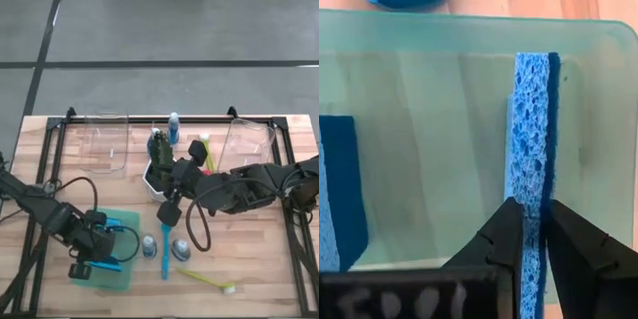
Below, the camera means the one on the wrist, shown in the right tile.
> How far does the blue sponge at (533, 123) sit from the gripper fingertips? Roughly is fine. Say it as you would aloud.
Thirty-three millimetres.
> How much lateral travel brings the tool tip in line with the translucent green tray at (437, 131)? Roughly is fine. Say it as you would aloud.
Left by seventy millimetres.
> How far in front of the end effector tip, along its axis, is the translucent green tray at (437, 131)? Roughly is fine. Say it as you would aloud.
One hundred thirty millimetres.
